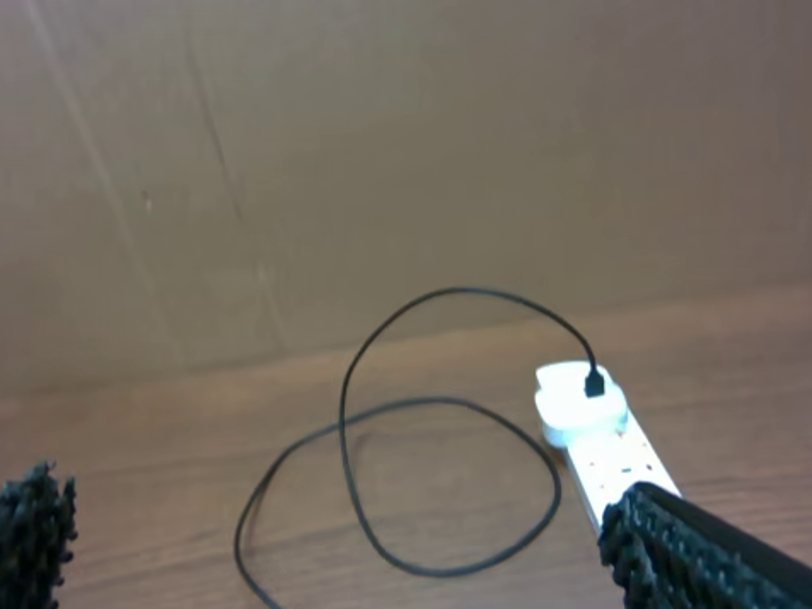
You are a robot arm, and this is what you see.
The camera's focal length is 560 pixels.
how far left or right do the fingers have to go to be in line with the white plug
Report lengths in centimeters. Answer: right: 18.6 cm
How far should I advance the hand so its fingertips are level with the white plug, in centimeters? Answer: ~28.7 cm
